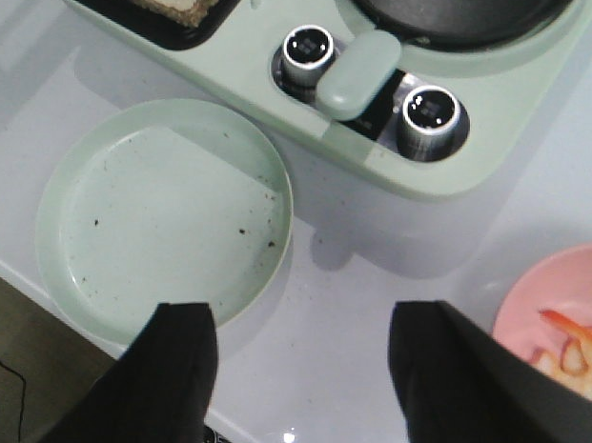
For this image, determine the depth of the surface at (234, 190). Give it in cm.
34.6 cm
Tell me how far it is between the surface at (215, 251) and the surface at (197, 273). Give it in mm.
20 mm
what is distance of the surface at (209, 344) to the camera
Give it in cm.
10.5 cm
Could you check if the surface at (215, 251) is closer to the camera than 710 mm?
Yep
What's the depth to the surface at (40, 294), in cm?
35.1 cm
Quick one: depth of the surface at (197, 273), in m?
0.332 m
